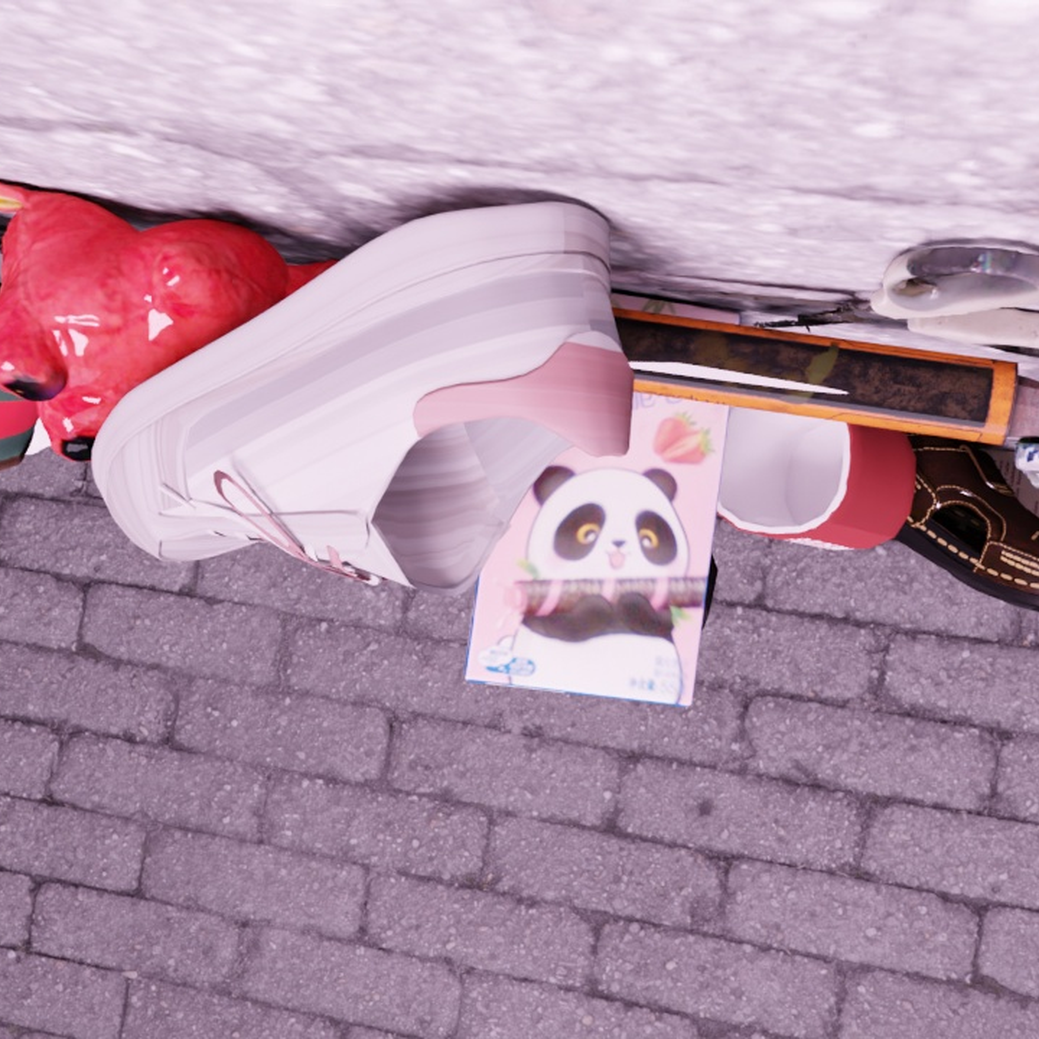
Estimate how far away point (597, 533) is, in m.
0.492
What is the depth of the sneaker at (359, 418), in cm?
43.4
